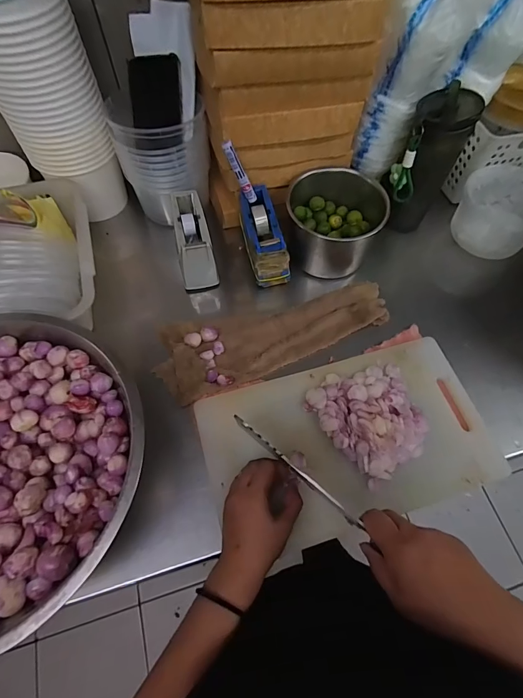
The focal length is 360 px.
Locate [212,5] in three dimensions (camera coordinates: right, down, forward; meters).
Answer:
(-0.051, -0.355, 0.369)

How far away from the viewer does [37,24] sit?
445mm

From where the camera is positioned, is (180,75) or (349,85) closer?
(349,85)

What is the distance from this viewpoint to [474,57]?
0.488 metres

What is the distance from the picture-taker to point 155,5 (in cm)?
51.8

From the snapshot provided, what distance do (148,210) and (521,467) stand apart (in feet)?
4.888

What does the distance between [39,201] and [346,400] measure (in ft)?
1.673

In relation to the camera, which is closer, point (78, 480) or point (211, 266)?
point (78, 480)

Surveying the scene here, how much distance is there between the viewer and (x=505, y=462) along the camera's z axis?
0.461 metres

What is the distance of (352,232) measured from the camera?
0.598 m

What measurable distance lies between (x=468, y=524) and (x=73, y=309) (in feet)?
4.571

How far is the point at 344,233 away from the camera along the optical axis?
23.70 inches

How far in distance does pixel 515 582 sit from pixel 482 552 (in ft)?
0.384

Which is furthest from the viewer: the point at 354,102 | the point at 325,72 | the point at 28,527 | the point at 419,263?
the point at 419,263

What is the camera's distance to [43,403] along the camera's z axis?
1.362ft

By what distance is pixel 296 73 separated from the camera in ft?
1.467

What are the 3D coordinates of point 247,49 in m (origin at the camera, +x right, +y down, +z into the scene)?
(-0.016, -0.344, 0.411)

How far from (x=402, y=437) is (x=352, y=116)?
1.505 ft

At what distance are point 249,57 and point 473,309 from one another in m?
0.572

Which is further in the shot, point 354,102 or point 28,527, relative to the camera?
point 354,102

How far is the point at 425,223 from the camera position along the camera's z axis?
2.291 ft

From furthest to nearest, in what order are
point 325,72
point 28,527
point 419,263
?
point 419,263 > point 325,72 > point 28,527

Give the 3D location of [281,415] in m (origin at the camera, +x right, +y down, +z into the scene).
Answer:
(0.027, 0.089, 0.477)
